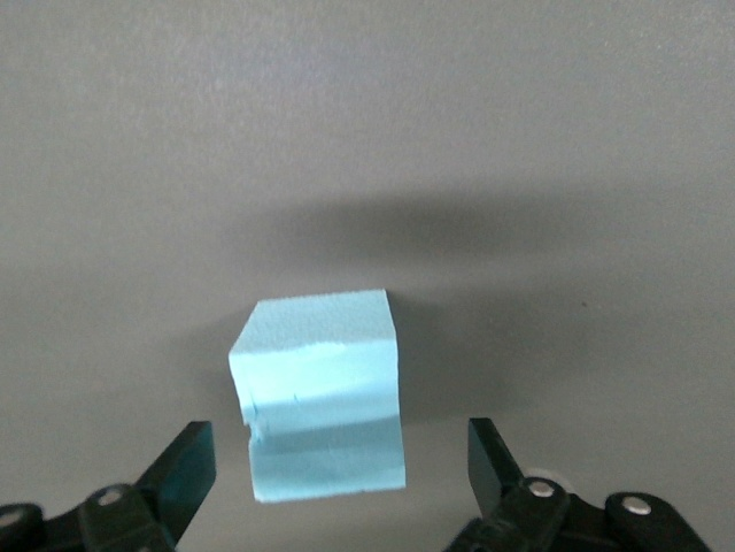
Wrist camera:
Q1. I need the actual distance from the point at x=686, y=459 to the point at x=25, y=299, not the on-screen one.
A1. 0.338 metres

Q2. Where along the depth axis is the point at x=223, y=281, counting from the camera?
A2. 0.199 metres

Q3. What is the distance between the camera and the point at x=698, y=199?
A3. 0.199 metres

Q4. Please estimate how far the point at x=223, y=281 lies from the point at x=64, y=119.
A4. 0.089 metres

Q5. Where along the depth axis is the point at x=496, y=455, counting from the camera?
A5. 0.123 metres

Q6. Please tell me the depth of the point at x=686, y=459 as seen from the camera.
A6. 0.238 metres

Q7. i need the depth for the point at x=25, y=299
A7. 0.197 metres

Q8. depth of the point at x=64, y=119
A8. 0.177 metres

